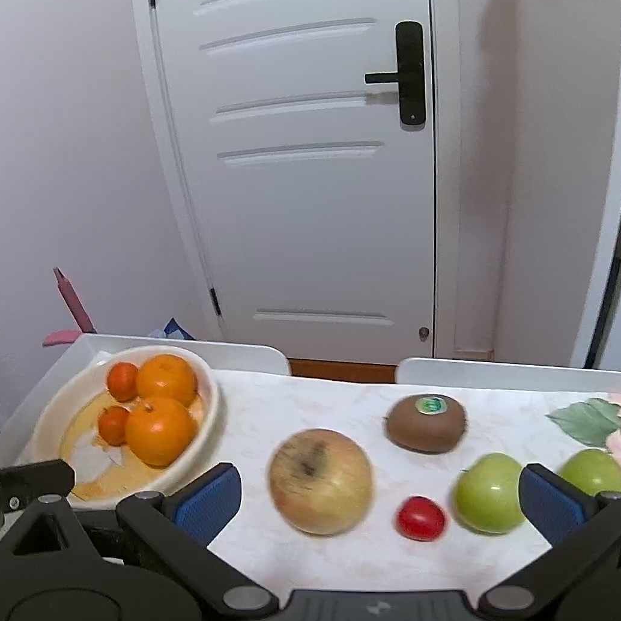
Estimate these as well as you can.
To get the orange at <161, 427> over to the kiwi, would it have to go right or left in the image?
right
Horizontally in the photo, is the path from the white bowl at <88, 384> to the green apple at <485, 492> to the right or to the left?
right
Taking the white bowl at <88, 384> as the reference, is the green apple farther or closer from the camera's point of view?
closer
